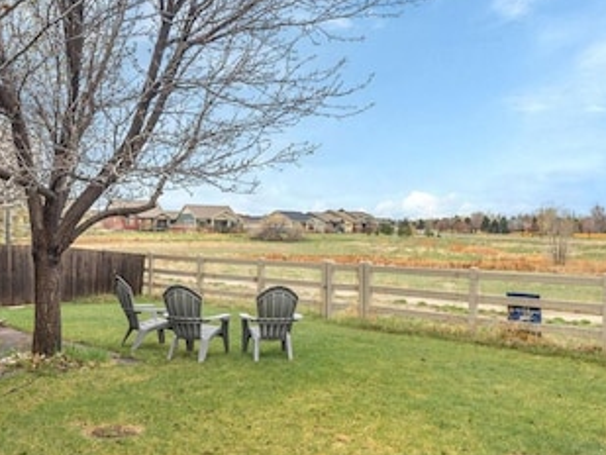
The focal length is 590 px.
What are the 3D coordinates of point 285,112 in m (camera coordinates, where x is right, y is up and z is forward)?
(-0.16, 1.24, 6.64)

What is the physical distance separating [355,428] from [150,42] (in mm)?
4717

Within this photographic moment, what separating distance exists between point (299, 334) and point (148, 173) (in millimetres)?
3955

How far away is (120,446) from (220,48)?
14.3 ft

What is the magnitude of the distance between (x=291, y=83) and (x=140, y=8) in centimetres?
172

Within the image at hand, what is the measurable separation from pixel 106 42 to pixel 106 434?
3961 millimetres

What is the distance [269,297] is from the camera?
287 inches

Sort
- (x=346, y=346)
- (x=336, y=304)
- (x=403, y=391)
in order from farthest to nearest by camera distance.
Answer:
(x=336, y=304) → (x=346, y=346) → (x=403, y=391)

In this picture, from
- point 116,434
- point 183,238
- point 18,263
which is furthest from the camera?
point 183,238

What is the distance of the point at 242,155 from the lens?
6451 millimetres

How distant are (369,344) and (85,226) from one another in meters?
3.96

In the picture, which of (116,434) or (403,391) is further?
(403,391)

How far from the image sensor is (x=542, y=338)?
7958 mm

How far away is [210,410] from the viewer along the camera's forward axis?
5044mm

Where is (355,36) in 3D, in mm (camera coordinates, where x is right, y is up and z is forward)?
(652, 2200, 6979)

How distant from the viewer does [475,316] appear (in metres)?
8.73

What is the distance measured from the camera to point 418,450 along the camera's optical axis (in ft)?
13.1

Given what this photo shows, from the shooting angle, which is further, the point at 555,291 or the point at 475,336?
the point at 555,291

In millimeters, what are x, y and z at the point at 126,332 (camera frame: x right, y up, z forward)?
(-2496, -1544, 8795)

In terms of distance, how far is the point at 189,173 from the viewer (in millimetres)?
6424

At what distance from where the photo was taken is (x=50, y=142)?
6472mm

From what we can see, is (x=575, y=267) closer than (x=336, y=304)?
No

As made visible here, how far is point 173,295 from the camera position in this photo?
719 centimetres
